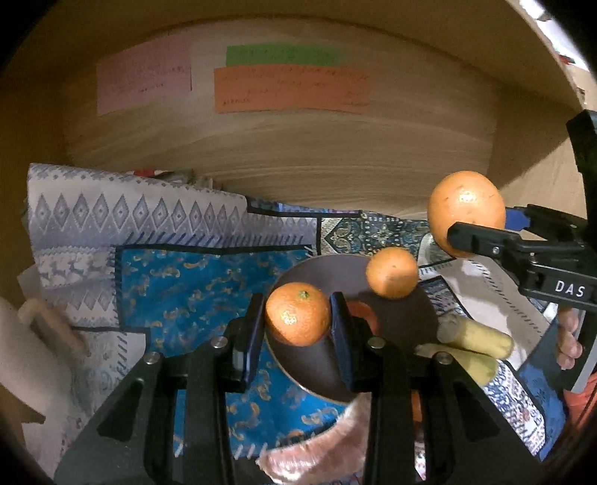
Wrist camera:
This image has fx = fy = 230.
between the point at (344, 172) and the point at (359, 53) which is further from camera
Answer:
The point at (344, 172).
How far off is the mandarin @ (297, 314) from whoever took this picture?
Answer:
Around 9.8 cm.
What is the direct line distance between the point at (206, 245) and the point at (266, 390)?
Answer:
Around 14.8 cm.
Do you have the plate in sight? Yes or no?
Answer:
Yes.
